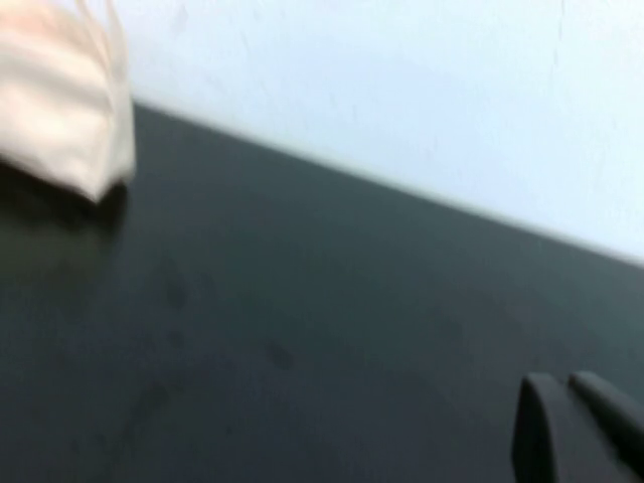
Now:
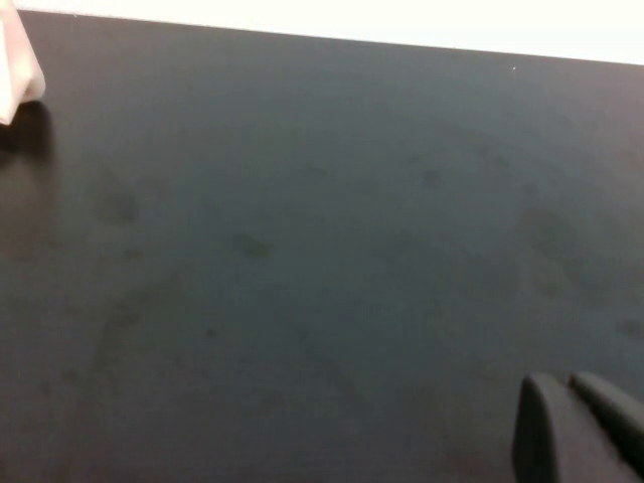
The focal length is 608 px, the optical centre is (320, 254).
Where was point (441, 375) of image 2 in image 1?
out of view
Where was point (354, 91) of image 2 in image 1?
[392, 236]
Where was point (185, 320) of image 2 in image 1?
[208, 410]
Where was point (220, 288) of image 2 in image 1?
[243, 388]
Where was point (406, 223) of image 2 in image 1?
[415, 368]
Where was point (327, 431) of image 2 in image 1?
out of view
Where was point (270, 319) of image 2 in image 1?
[280, 427]
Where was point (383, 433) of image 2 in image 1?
out of view
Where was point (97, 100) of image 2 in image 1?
[173, 194]
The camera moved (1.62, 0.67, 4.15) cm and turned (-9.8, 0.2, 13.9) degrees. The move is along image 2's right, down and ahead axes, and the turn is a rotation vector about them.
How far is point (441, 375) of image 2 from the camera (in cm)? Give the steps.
In image 1: out of view, so can't triangulate
Depth ~ 25.5 cm
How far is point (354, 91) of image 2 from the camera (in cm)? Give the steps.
In image 1: (392, 236)
Lens distortion: small
With the camera's turn undone = (392, 236) rotated by (9.8, -0.2, -13.9) degrees = (372, 114)
Parallax in y = 114 - 91 = 23 px
Pixels from centre = 114 - 254 = -140 px
Depth = (focal length * move down - pixels from centre * move ahead) / parallax = (608 * 0.67 - (-140) * 4.15) / 23 = (407.36 - (-581)) / 23 = 988.36 / 23 = 43.0 cm
